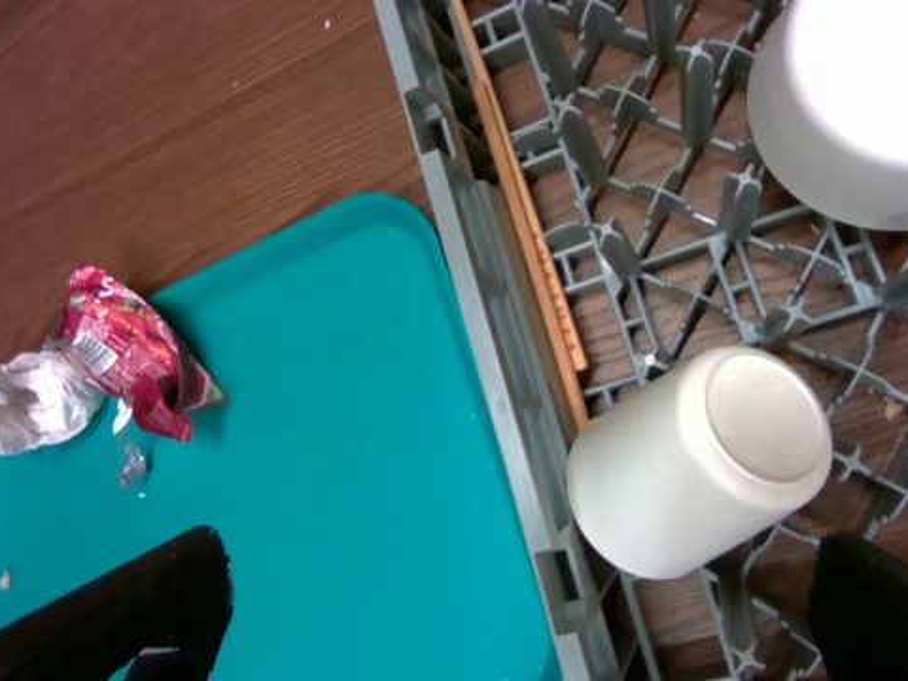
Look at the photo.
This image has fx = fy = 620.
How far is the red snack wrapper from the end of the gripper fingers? 14.9 inches in a straight line.
